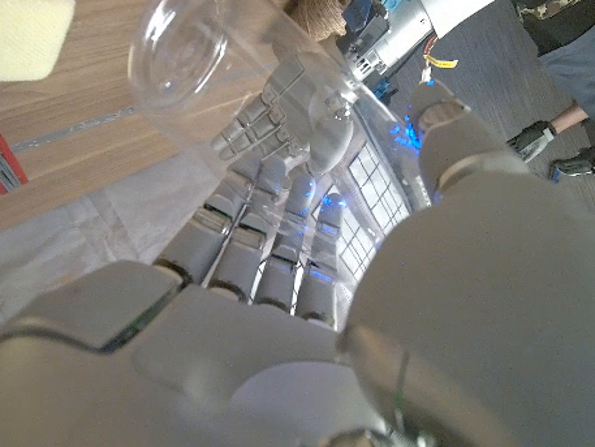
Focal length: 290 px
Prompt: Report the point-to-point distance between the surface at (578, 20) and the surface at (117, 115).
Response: 140.6 cm or so.

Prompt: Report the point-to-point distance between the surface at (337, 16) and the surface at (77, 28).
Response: 27.1 cm or so.

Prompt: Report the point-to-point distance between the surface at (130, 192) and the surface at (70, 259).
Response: 16.0 cm or so.

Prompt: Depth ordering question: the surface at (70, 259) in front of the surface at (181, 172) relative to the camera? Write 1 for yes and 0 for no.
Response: 1

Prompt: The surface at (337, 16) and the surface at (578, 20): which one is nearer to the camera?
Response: The surface at (337, 16) is closest.

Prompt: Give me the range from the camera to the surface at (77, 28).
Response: Around 23.8 cm.

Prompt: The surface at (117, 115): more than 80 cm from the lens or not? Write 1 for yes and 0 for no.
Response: 0

